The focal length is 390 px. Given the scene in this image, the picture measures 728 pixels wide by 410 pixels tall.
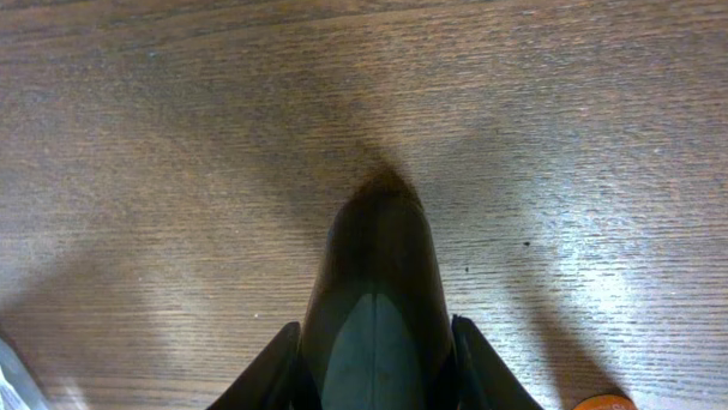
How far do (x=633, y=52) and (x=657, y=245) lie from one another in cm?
6.6

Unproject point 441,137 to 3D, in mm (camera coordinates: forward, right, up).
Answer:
(122, 24, 21)

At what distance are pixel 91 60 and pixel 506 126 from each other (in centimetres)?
13.0

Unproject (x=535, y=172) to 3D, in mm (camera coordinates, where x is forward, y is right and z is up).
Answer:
(125, 55, 11)

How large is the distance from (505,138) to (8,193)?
175mm

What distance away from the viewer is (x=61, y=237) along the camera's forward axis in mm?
146

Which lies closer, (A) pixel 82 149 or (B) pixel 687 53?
(B) pixel 687 53

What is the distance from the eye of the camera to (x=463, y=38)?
0.360 ft

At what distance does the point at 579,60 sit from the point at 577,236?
0.190ft

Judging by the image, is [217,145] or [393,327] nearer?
[393,327]

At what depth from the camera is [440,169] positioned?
126mm

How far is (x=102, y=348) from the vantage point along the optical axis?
6.64 inches

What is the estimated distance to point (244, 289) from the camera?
0.494ft

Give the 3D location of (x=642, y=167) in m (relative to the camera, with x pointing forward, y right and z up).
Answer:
(0.122, 0.087, 0.012)

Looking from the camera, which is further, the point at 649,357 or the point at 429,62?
the point at 649,357

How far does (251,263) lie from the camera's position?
145 mm

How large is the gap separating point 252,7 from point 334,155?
49mm

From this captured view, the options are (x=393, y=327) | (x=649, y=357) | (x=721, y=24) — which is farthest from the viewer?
(x=649, y=357)

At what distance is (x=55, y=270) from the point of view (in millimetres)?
153

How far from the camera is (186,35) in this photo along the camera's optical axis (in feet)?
0.373

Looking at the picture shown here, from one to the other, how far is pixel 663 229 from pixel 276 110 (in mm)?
133

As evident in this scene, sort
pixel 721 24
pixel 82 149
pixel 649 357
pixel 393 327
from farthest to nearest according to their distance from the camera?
pixel 649 357 > pixel 82 149 > pixel 721 24 > pixel 393 327

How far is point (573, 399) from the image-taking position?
165mm
